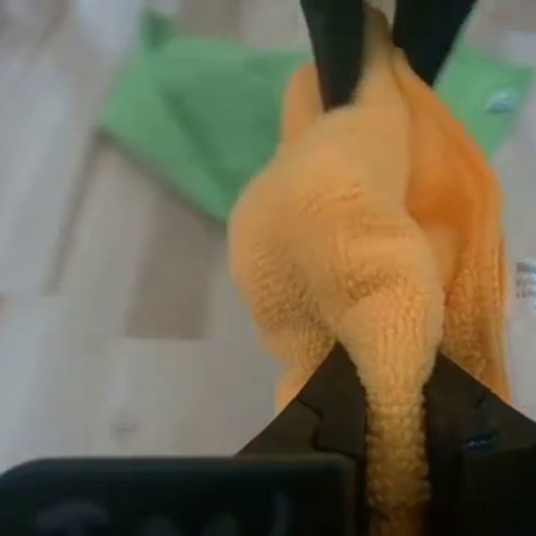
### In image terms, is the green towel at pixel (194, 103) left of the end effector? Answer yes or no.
Yes

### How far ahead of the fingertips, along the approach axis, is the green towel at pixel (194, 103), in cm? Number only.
23.5

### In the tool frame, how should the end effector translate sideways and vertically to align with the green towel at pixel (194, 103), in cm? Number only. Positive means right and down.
-9.5, -4.7

